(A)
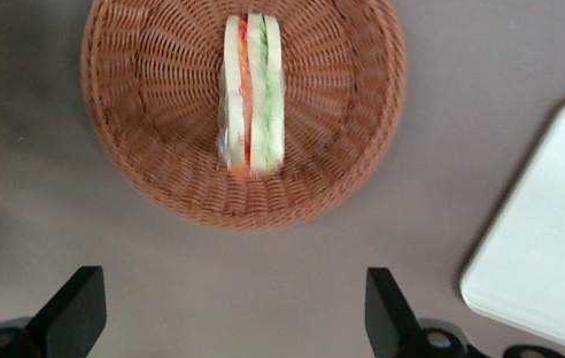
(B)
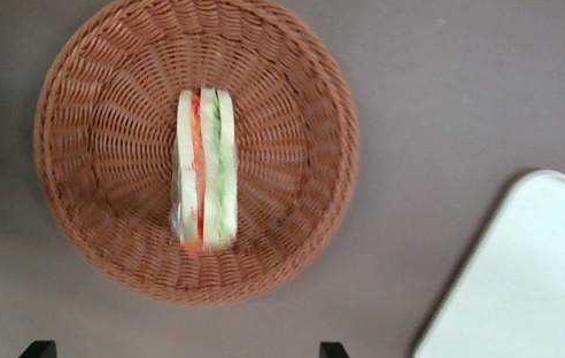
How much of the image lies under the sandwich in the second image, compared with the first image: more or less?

less

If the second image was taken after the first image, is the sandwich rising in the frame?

no

